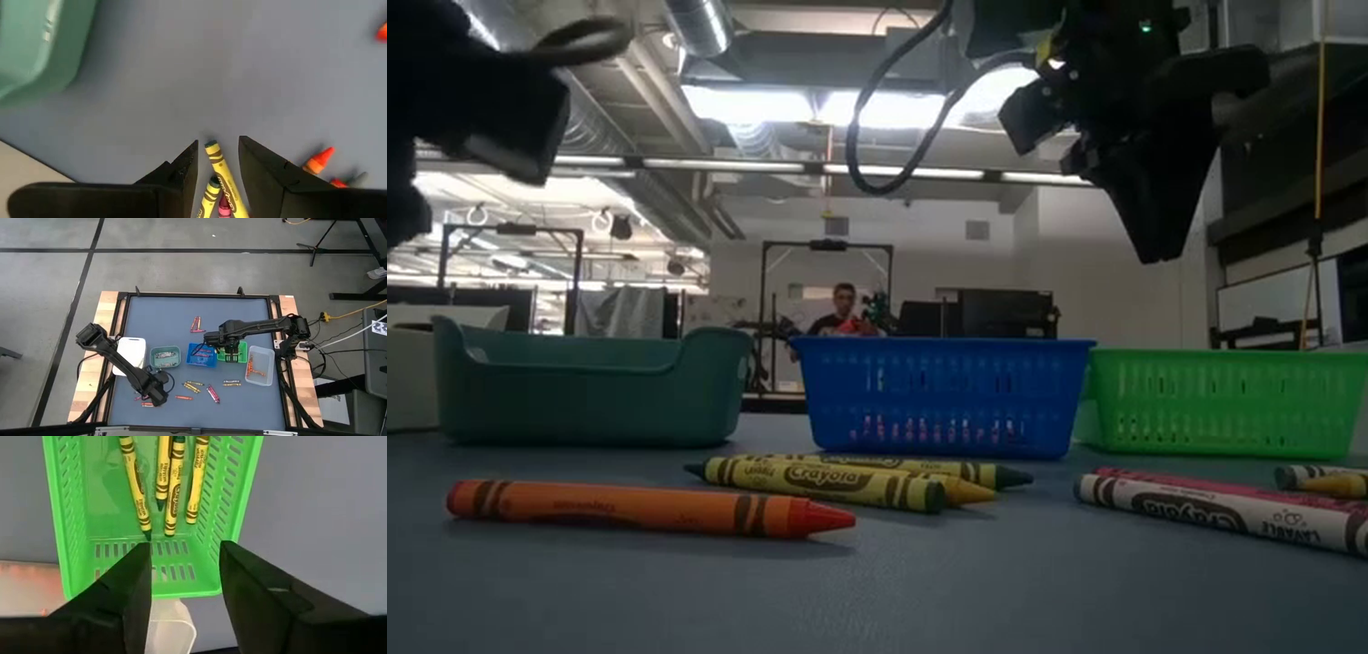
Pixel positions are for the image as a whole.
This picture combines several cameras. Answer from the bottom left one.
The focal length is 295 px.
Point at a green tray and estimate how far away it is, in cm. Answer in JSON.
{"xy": [153, 474], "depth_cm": 21.7}
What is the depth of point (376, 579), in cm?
32.0
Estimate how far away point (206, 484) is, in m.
0.21
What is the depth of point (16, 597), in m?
0.20
